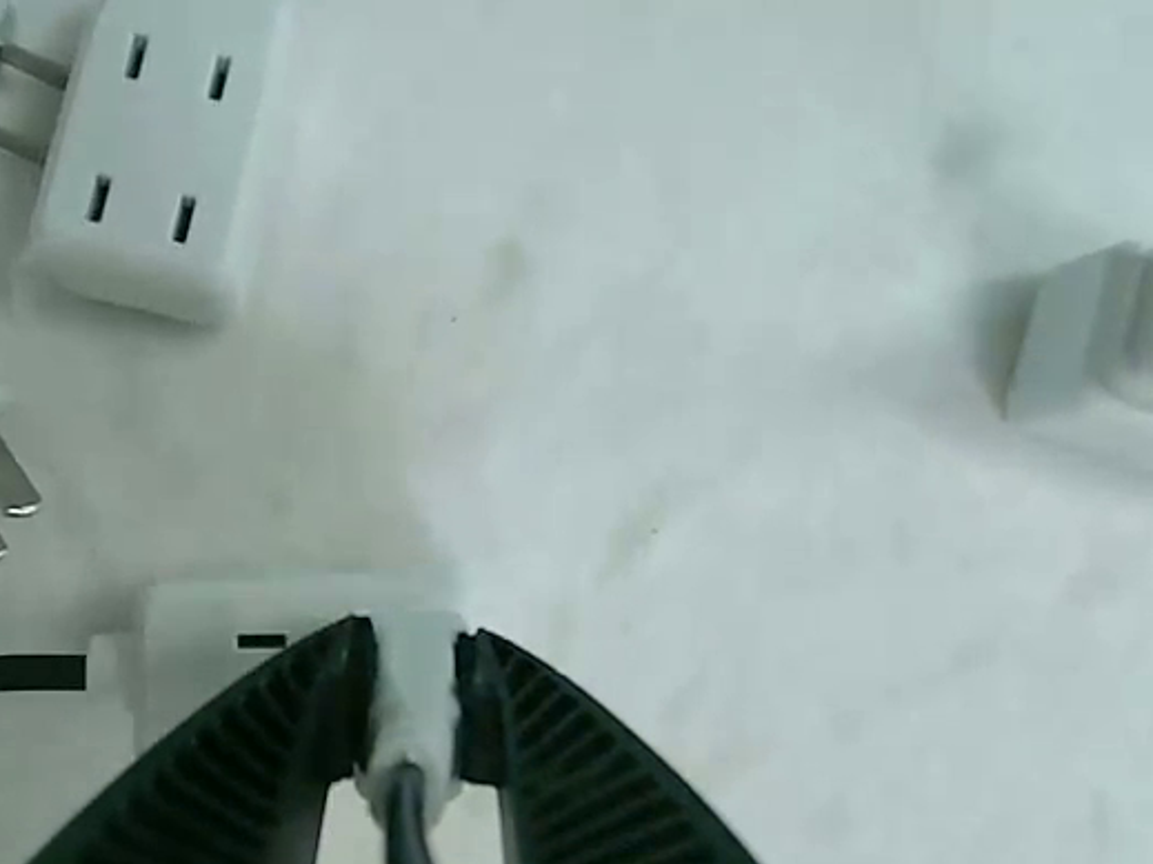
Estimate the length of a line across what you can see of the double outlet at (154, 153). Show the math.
Actual size ≈ 2.7 cm
Edge pixels: (51, 141), (250, 165)
Apparent size = sqrt((250 - 51)^2 + (165 - 141)^2) = 200 px
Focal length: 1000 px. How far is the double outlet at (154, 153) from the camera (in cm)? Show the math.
Depth = focal length * actual size / apparent size = 1000 * 2.7 / 200 = 13.5 cm
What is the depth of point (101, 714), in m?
0.151
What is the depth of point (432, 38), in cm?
16.2
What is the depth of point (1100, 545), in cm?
17.3
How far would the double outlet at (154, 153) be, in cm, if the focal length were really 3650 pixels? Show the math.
Depth = focal length * actual size / apparent size = 3650 * 2.7 / 200 = 49.3 cm
